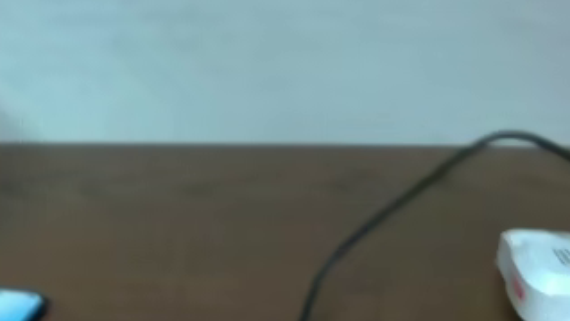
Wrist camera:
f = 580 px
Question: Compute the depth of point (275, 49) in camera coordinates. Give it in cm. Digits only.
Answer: 58.2

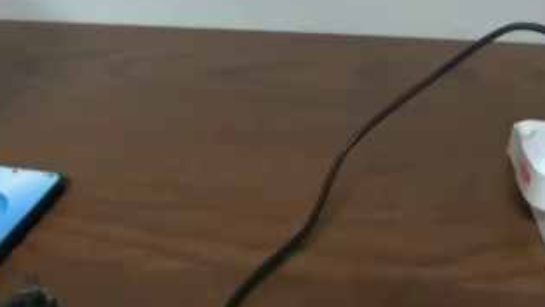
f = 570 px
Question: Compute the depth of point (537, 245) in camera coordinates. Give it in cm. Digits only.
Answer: 33.5

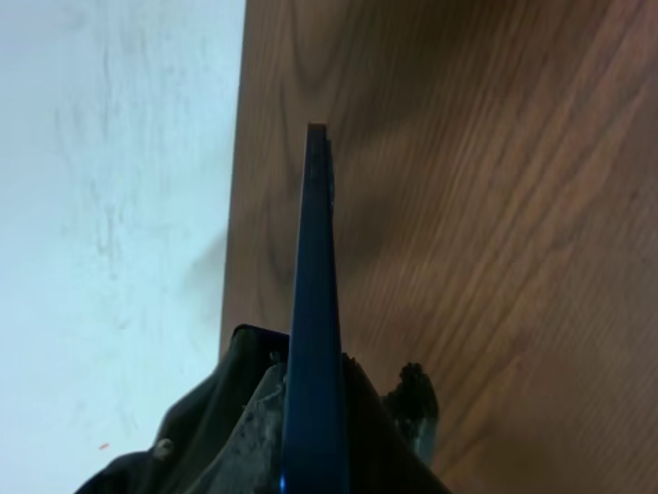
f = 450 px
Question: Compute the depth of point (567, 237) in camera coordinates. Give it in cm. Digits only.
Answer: 28.8

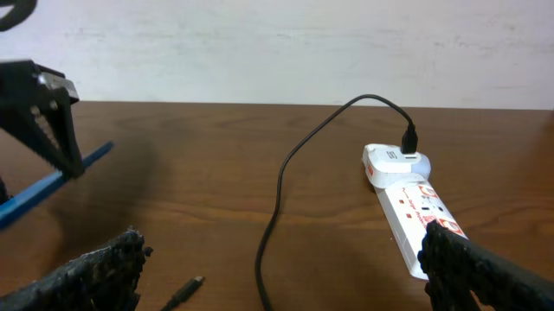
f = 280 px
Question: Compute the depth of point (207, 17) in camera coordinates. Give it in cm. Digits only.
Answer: 51.9

